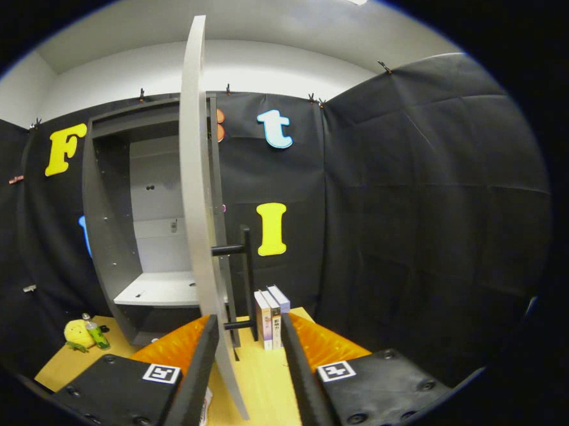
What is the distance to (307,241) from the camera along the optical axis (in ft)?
3.833

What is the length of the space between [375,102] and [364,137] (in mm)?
212

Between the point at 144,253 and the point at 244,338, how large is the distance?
0.560m

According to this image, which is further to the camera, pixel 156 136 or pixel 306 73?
pixel 306 73

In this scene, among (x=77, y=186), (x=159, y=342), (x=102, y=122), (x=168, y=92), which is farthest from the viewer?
(x=168, y=92)

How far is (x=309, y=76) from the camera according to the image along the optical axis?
45.13 inches

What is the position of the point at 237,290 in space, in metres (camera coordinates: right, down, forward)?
(-0.246, 0.484, 1.049)

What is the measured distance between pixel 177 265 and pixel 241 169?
2.007ft

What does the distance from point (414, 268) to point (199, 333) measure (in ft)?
2.709

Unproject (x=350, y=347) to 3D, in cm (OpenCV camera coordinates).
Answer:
(3.8, 7.8, 8.5)

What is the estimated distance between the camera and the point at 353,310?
0.991 meters

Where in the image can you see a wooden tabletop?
(258, 385)

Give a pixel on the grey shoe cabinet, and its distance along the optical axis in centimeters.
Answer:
(116, 244), 50.6 centimeters

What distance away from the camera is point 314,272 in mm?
1200

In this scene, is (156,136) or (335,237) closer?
(156,136)

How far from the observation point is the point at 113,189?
1.701 feet

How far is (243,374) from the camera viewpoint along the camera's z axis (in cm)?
47.2

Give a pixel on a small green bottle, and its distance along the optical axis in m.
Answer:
[96, 334], 0.389 m

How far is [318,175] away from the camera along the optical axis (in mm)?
1168

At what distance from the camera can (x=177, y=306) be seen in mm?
670
